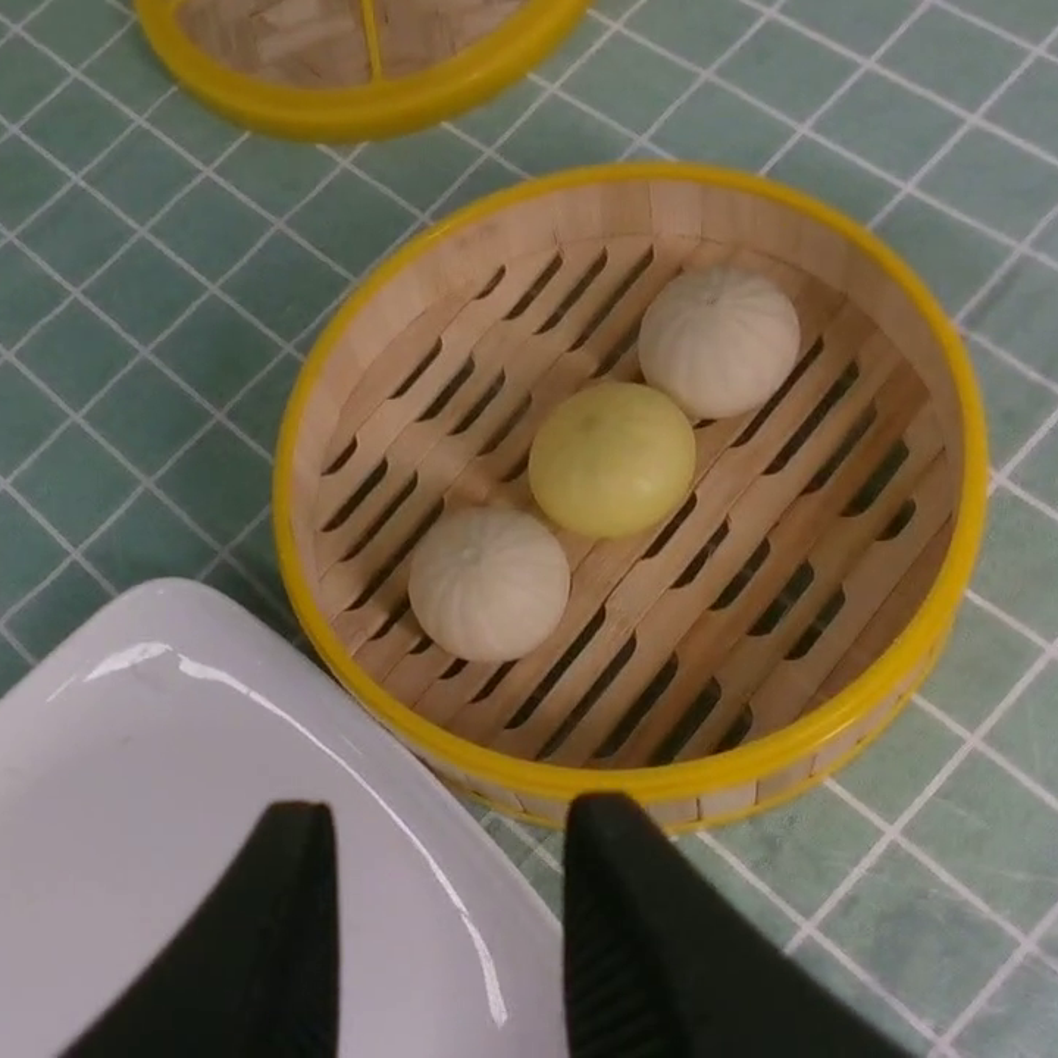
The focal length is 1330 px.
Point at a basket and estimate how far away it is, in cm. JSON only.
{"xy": [738, 656], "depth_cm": 42.7}
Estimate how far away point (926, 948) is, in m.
0.404
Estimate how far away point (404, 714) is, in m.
0.403
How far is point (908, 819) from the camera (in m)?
0.420
